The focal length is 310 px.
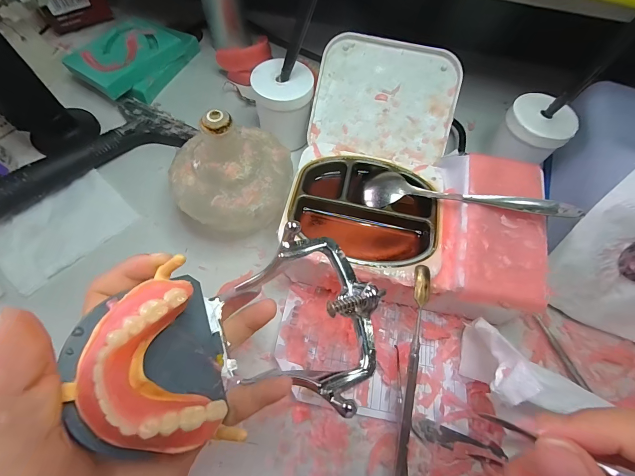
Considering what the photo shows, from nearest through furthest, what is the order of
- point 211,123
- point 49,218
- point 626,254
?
point 211,123
point 626,254
point 49,218

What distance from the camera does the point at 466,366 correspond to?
225 millimetres

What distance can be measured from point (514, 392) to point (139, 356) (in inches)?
7.13

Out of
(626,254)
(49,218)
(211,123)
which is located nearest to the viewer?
(211,123)

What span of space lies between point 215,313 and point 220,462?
111mm

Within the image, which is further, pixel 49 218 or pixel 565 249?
pixel 49 218

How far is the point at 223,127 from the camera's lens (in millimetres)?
196

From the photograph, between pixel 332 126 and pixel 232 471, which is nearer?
pixel 232 471

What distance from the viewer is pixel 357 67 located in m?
0.28

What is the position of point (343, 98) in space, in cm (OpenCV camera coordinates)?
(2.4, -12.6, 28.2)

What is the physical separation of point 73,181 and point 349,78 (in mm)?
270

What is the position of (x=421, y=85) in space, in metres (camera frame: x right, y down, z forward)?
(0.091, -0.135, 0.275)

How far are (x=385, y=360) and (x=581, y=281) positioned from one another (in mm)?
162

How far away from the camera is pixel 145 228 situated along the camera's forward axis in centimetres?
27.7

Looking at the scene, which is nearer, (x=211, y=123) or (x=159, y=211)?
(x=211, y=123)

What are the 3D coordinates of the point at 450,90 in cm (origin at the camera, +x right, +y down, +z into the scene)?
(11.6, -12.9, 27.2)

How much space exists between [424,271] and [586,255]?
12.3cm

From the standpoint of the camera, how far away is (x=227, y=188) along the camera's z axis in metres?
0.22

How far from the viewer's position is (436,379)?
229 millimetres

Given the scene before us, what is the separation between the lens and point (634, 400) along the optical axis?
220 mm

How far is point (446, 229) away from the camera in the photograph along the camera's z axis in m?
0.23

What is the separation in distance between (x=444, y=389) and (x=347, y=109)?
0.803 feet

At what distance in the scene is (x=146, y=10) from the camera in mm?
423
